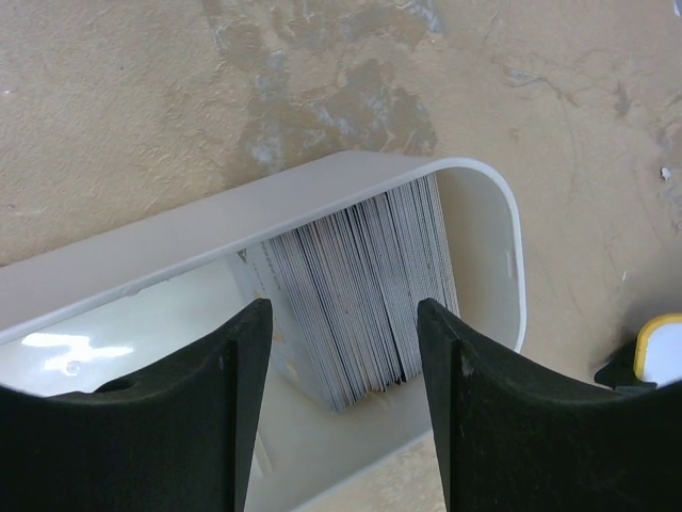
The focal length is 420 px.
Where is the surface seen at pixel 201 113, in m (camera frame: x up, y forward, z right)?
(0.060, 0.168, -0.059)

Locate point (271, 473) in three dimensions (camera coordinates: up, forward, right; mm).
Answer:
(-80, 157, -29)

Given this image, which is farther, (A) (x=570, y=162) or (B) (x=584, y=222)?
(B) (x=584, y=222)

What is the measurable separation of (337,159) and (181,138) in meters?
0.064

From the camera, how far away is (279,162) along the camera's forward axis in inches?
7.36

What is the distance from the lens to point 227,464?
3.69 inches

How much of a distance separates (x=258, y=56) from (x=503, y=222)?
0.388ft

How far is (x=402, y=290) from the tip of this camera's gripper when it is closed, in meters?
0.027

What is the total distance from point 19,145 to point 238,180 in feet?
0.253

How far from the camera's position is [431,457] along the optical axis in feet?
0.954

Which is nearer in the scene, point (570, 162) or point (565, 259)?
point (570, 162)

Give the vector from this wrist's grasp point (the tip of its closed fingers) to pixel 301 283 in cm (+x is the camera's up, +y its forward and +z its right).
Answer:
(0.8, -0.4, -1.5)

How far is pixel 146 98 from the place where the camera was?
15.8cm

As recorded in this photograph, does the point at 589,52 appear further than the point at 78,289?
Yes

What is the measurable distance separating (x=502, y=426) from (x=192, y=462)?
5.4 centimetres

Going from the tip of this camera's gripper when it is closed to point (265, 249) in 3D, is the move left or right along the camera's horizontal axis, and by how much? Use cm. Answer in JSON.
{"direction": "left", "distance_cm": 2.6}

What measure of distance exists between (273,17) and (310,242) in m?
0.098

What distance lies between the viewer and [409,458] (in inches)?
11.06

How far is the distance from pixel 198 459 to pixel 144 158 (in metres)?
0.127

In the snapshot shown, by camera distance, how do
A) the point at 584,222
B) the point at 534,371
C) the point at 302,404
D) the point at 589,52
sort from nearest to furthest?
the point at 534,371 → the point at 302,404 → the point at 589,52 → the point at 584,222

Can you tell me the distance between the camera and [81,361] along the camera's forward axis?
173mm

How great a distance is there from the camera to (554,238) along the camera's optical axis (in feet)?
0.922

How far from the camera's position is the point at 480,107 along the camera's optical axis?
0.225 m

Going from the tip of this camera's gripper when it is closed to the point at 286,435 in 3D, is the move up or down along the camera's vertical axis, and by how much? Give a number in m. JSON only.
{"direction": "down", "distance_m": 0.055}

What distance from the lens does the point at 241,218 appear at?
128 millimetres

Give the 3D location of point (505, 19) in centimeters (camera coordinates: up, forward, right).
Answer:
(12.6, 21.6, 8.2)

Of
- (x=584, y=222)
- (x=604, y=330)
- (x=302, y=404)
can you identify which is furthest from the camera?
(x=604, y=330)
